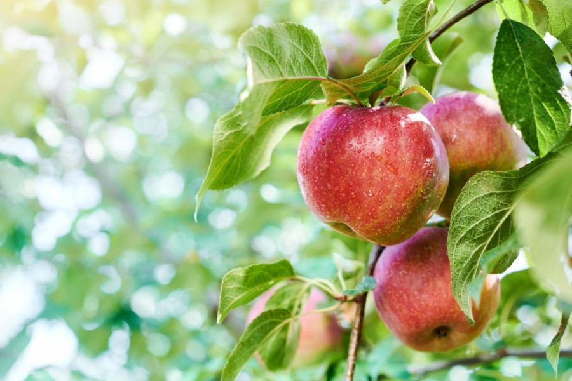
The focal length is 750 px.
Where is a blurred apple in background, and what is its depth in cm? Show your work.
Position in the image: (473, 140)
Edge pixels: (450, 217), (463, 91)
Apparent span = √((463 - 450)² + (217 - 91)²) = 127 px
Real span ≈ 7.1 cm
Depth = focal length × real span / apparent span = 750 × 7.1 / 127 = 41.9 cm
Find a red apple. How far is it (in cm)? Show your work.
Position in the image: (372, 171)
Edge pixels: (299, 150), (443, 192)
Apparent span = √((443 - 299)² + (192 - 150)²) = 150 px
Real span ≈ 7.5 cm
Depth = focal length × real span / apparent span = 750 × 7.5 / 150 = 37.5 cm
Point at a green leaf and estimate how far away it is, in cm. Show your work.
Position in the image: (483, 223)
Edge pixels: (453, 294), (547, 155)
Apparent span = √((547 - 453)² + (294 - 155)²) = 168 px
Real span ≈ 7.5 cm
Depth = focal length × real span / apparent span = 750 × 7.5 / 168 = 33.5 cm
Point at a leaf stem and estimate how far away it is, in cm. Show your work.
Position in the image: (320, 285)
Edge pixels: (295, 275), (340, 293)
Apparent span = √((340 - 295)² + (293 - 275)²) = 48 px
Real span ≈ 3.1 cm
Depth = focal length × real span / apparent span = 750 × 3.1 / 48 = 48.4 cm
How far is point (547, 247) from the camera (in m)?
0.259
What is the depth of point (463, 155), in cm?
41.2
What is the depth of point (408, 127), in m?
0.366
